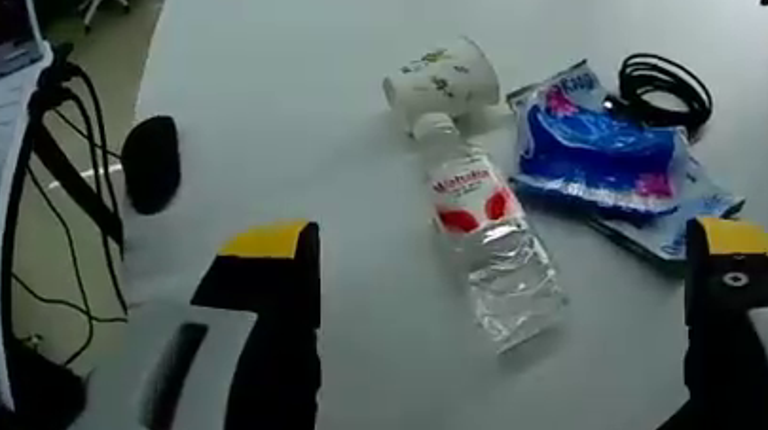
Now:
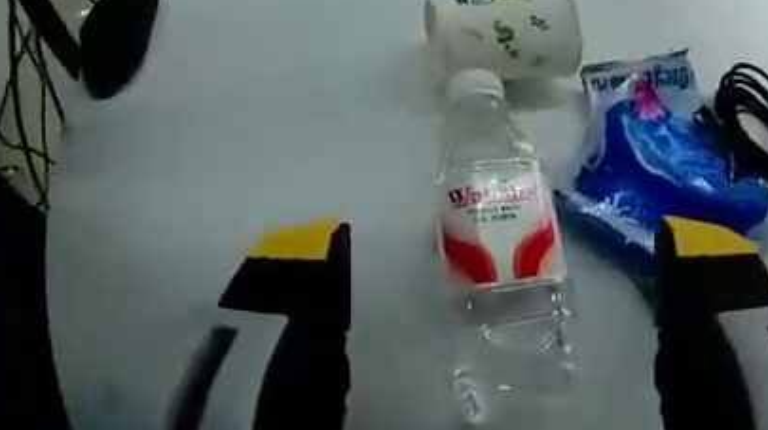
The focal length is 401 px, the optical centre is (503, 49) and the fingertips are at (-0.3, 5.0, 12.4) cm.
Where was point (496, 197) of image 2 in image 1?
[464, 180]
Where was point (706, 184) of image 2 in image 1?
[621, 145]
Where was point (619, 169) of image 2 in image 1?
[550, 154]
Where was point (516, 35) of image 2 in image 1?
[449, 82]
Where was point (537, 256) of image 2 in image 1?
[501, 205]
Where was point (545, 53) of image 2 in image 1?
[472, 89]
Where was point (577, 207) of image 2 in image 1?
[527, 184]
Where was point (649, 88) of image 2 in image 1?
[560, 95]
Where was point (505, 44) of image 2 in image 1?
[443, 90]
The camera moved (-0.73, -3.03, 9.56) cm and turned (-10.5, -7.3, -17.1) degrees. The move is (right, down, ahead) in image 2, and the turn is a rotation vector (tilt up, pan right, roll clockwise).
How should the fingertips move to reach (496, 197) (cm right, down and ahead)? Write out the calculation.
Same point in image 1: (464, 180)
Lens distortion: small
Corrected for the turn = (464, 180) rotated by (10.5, 7.3, 17.1) degrees = (491, 94)
Parallax in y = 94 - 197 = -103 px
Pixels from centre = 94 - 49 = 45 px
Depth = (focal length · move down - pixels from centre · move ahead) / parallax = (401 · (-3.03) - 45 · 9.56) / (-103) = (-1215.03 - 430.2) / (-103) = -1645.23 / (-103) = 16.0 cm
Right of the camera ≈ -0.3 cm
Down from the camera ≈ 6.2 cm
Offset = (right, down, depth) - fingertips = (-0.3, 6.2, 16.0) - (-0.3, 5.0, 12.4) = (0.0, 1.2, 3.6) cm
Between the fingers? no
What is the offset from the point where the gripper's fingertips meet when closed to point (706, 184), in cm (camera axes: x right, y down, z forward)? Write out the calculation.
Same point in image 1: (621, 145)
Lens distortion: too large to triangulate
Estimated depth ≈ 21.5 cm
Right of the camera ≈ 12.6 cm
Down from the camera ≈ 8.4 cm
Offset = (right, down, depth) - fingertips = (12.6, 8.4, 21.5) - (-0.3, 5.0, 12.4) = (12.9, 3.4, 9.1) cm
Between the fingers? no
